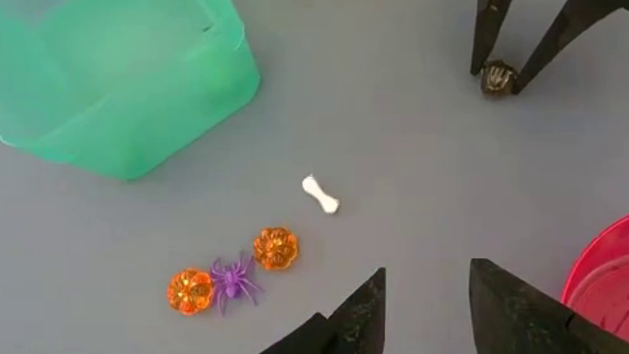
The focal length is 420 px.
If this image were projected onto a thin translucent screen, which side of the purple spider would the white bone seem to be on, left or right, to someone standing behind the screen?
left
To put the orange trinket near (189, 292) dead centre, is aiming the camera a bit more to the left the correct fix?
yes
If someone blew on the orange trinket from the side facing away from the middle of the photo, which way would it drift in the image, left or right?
right
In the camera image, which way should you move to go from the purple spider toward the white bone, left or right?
right
